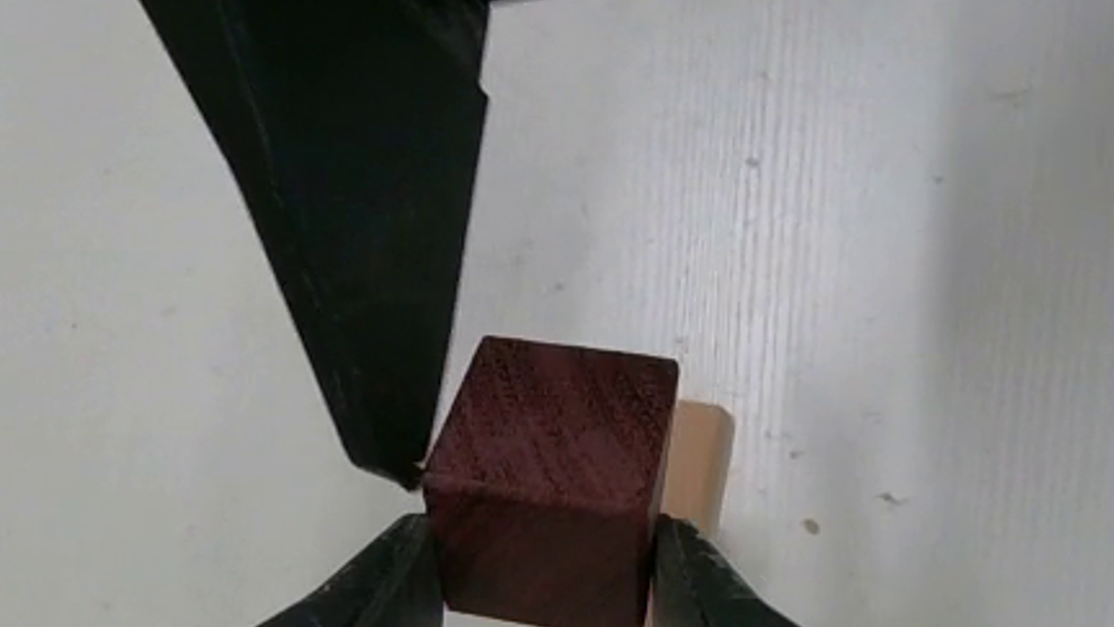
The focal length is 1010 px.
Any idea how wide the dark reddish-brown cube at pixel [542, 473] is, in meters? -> roughly 0.03 m
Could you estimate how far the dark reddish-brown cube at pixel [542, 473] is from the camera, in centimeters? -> Roughly 13 cm.
